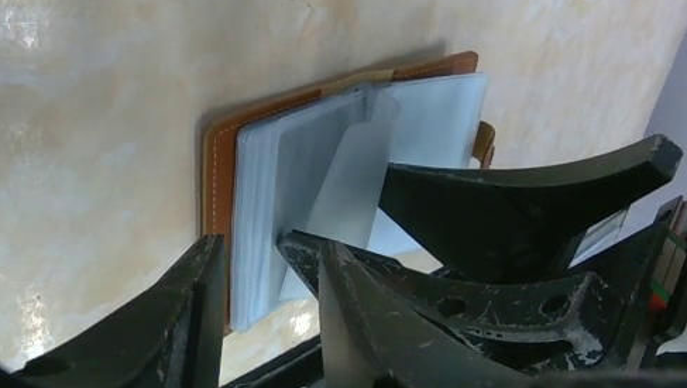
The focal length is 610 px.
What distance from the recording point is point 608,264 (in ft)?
0.64

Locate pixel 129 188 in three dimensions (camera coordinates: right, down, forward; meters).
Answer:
(-0.070, -0.002, 0.191)

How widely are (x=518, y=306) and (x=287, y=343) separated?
6.33 inches

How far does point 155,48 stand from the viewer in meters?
0.18

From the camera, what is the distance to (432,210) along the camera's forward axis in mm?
264

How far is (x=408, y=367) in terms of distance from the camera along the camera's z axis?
0.07m

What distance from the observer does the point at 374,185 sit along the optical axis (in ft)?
0.88

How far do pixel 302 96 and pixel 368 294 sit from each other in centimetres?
14.2

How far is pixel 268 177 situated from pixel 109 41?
8.2cm

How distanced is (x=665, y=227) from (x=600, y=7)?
0.30 m

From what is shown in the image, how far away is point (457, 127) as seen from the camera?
29.8 centimetres

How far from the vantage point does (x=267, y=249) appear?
244 millimetres

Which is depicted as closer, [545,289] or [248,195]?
[545,289]

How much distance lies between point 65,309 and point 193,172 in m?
0.06

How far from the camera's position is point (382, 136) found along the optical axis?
263 mm

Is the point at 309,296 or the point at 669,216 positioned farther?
the point at 309,296

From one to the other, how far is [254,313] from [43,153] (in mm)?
123

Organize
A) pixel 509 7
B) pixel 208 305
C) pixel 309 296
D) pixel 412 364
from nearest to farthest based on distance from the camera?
pixel 412 364, pixel 208 305, pixel 309 296, pixel 509 7

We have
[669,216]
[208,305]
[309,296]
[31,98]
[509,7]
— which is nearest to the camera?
[208,305]

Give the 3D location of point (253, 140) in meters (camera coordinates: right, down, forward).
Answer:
(-0.032, -0.019, 0.214)

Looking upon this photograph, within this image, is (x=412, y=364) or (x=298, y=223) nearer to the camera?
(x=412, y=364)

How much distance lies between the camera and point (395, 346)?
84mm

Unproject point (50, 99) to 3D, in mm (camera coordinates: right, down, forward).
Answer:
(-80, -26, 157)
